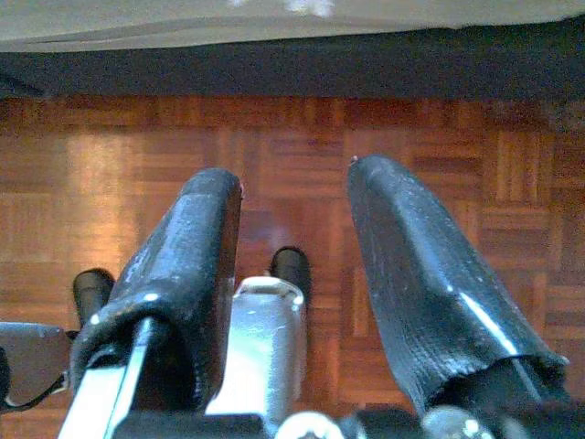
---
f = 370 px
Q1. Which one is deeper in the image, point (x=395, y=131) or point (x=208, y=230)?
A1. Point (x=395, y=131)

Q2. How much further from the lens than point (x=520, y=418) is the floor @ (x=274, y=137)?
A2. Approx. 617 mm

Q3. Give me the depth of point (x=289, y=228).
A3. Approx. 672 mm

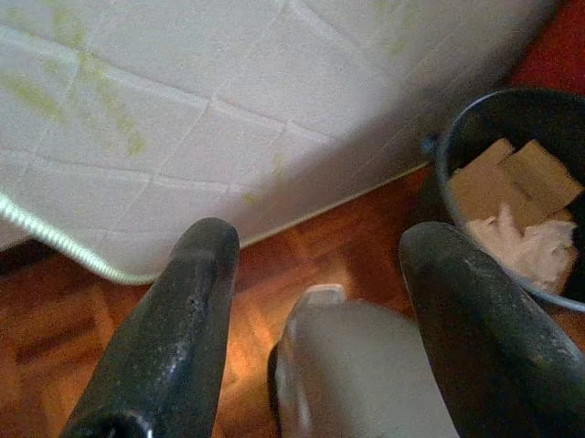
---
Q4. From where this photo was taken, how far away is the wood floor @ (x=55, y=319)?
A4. Approx. 568 mm

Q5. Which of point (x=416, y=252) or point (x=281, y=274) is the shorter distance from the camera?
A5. Point (x=416, y=252)

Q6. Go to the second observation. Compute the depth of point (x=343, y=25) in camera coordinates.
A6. Approx. 316 mm

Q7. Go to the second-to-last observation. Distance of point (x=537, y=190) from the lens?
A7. Approx. 671 mm

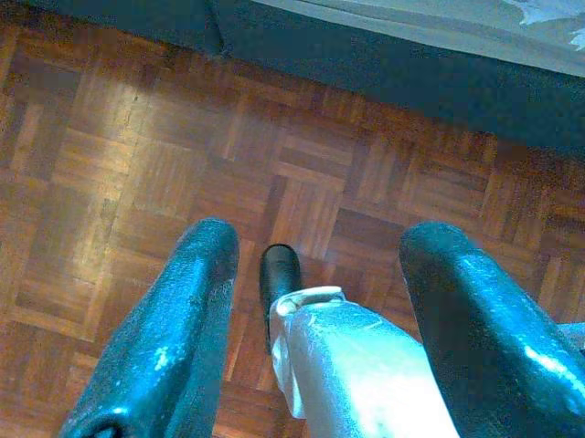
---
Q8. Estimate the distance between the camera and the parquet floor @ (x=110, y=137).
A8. Approx. 654 mm

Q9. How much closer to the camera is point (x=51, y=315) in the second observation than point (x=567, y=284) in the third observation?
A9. 96 mm

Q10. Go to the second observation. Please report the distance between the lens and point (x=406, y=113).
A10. Approx. 507 mm

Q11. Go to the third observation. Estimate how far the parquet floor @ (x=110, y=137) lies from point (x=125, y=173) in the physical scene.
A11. Approx. 70 mm

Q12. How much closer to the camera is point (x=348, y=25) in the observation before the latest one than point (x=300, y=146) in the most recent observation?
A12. 340 mm

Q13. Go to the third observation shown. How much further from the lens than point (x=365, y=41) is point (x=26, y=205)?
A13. Approx. 197 mm

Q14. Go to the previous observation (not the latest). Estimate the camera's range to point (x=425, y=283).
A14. Approx. 86 mm

